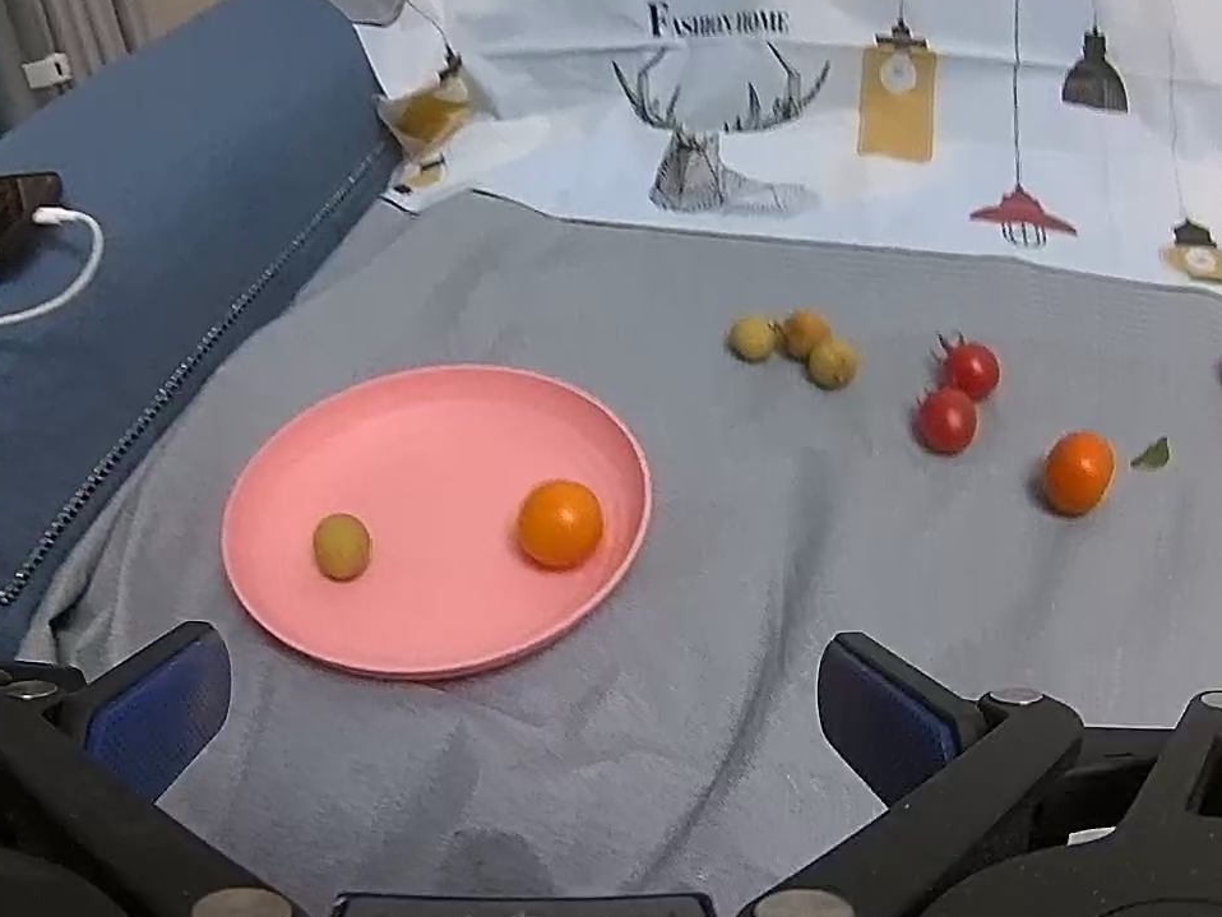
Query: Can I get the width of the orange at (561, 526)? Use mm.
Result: Roughly 40 millimetres
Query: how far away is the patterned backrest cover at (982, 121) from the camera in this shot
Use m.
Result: Roughly 0.67 metres
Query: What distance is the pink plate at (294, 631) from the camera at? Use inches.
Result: Roughly 16 inches
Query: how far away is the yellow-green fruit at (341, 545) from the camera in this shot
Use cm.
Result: Roughly 43 centimetres
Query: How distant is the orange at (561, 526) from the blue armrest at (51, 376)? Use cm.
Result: Roughly 25 centimetres
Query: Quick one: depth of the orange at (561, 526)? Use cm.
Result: Roughly 41 centimetres
